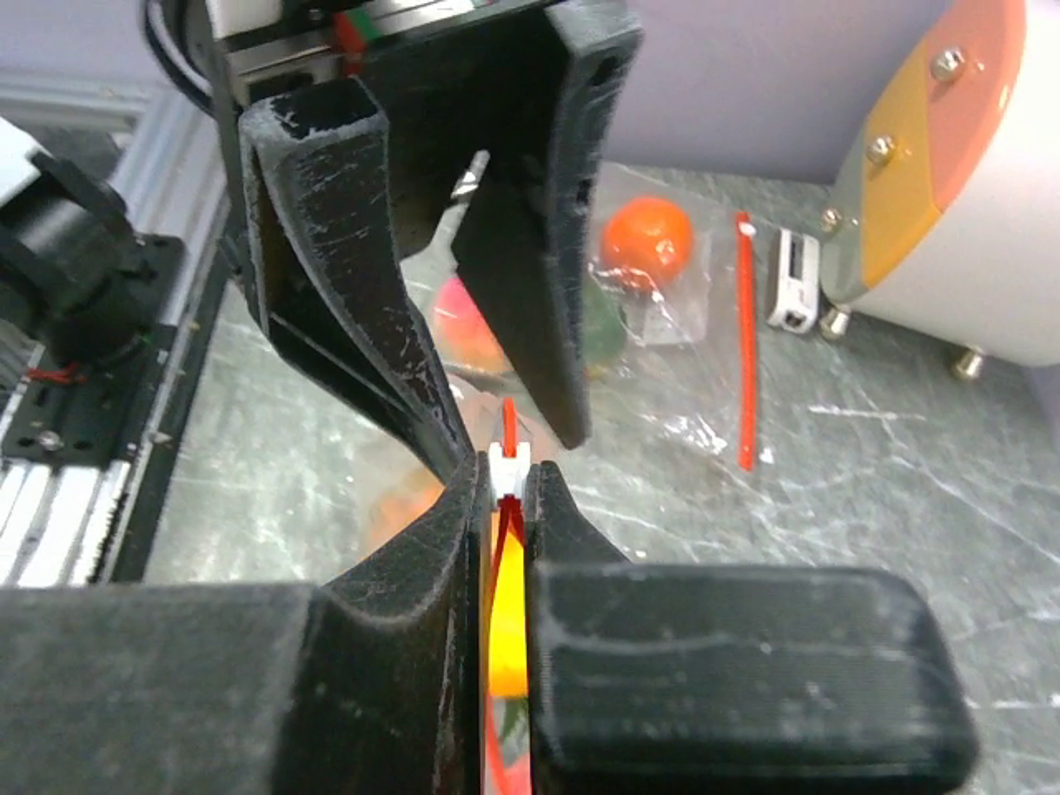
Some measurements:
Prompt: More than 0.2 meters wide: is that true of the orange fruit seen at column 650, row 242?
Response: no

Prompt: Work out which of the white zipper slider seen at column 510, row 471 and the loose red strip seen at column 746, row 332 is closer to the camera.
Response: Closer: the white zipper slider

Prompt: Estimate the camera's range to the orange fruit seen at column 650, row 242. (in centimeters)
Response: It's about 52.5 centimeters away.

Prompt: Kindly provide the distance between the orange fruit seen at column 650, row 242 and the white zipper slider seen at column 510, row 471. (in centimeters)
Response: Straight line: 42.4 centimeters.

